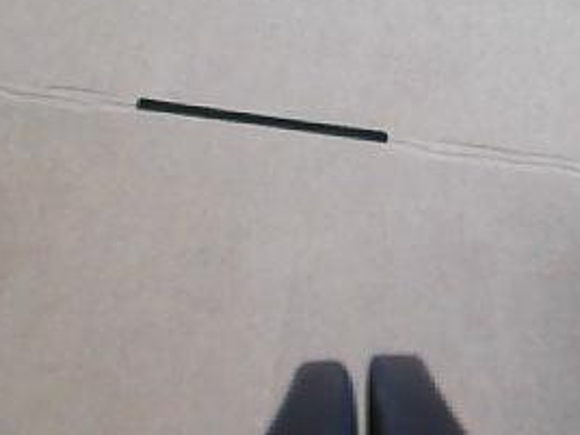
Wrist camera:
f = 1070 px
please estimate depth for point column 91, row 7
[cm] Depth: 25.5 centimeters.
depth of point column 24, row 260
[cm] That's 23.4 centimeters.
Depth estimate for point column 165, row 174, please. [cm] Maybe 24.0 centimeters.
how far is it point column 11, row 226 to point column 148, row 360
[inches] They're about 1.7 inches apart.
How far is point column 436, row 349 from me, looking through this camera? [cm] Estimated at 22.5 centimeters.
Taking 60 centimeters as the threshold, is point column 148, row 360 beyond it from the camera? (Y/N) N.
